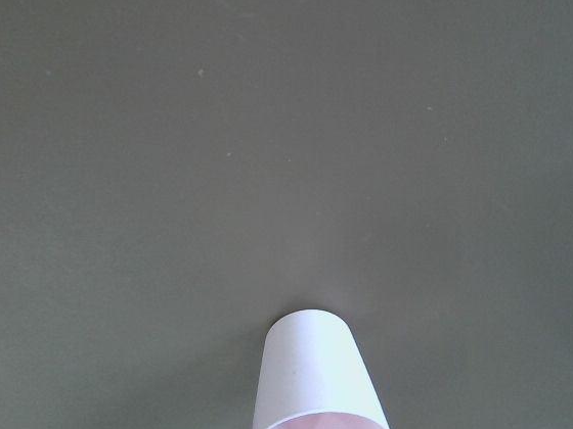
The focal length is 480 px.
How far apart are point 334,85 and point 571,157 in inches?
5.36

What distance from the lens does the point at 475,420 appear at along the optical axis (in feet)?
1.22

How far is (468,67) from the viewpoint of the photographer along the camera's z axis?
0.740 ft

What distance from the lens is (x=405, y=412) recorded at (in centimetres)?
36.1

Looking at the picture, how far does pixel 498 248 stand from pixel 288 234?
127 millimetres

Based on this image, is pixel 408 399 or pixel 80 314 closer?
pixel 80 314

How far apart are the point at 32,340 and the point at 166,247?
0.12 metres

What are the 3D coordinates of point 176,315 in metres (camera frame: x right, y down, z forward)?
(-0.069, 0.063, 0.296)

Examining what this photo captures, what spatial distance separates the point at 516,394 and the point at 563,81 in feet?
0.80

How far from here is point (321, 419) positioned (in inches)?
11.68

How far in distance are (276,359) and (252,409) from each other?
0.344 ft

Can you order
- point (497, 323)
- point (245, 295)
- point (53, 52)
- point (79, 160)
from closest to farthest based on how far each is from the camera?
point (53, 52) < point (79, 160) < point (245, 295) < point (497, 323)

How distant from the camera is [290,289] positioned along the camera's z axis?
291mm

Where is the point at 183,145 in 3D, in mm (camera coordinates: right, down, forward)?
(-51, -34, 238)

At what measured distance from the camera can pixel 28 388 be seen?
0.32 metres

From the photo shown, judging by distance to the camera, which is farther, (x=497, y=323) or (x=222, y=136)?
(x=497, y=323)

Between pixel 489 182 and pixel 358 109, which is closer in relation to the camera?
pixel 358 109

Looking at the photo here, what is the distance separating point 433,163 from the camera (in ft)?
0.82

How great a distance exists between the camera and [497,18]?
215 mm

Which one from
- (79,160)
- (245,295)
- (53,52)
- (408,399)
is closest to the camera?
(53,52)

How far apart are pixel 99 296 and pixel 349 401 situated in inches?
6.22

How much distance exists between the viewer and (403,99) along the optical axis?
0.23 meters

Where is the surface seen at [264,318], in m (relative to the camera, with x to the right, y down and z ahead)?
(-0.014, 0.066, 0.302)
